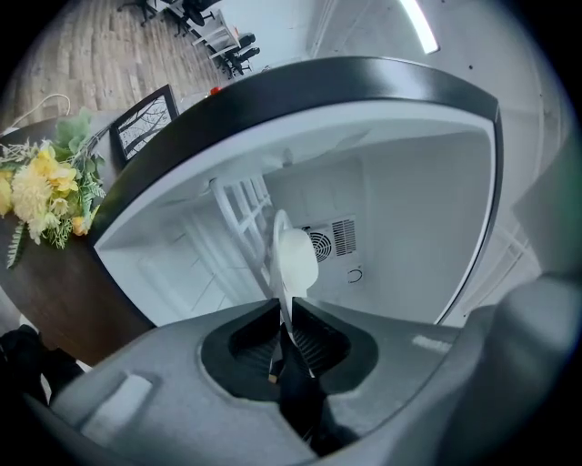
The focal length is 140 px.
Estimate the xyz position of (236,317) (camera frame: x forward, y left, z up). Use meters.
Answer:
(0.073, 0.032, -0.052)

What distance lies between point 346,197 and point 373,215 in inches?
2.66

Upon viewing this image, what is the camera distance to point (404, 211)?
15.9 centimetres

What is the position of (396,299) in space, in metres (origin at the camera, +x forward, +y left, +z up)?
(0.214, -0.212, -0.134)

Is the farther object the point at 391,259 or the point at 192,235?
the point at 192,235

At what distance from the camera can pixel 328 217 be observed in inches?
11.10

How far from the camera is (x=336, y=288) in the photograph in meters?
0.366

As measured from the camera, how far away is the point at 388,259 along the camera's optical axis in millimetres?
231

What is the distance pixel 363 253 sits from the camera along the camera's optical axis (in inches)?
12.42

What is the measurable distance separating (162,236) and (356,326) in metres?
0.310

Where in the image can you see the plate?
(293, 259)

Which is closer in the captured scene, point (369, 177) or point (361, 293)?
point (369, 177)

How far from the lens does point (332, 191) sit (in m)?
0.259

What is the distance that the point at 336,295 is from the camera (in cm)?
36.4

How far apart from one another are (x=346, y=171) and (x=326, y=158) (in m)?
0.046

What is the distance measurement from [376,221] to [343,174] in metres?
0.115

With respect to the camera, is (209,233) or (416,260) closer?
(416,260)

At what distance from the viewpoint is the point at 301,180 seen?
255mm
